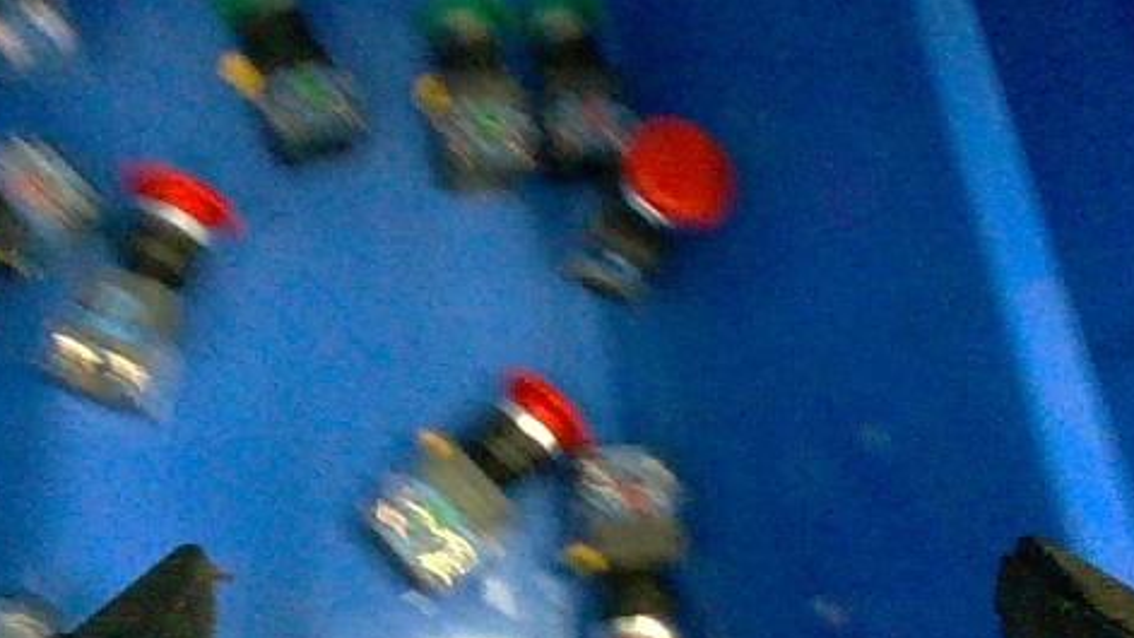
**Before the grasp: does the red button at column 680, row 169 fit within a 3.2 centimeters grip aperture?
(A) Yes
(B) No**
B

**Camera distance of the red button at column 680, row 169?
(A) 58.1 centimeters
(B) 32.2 centimeters**
B

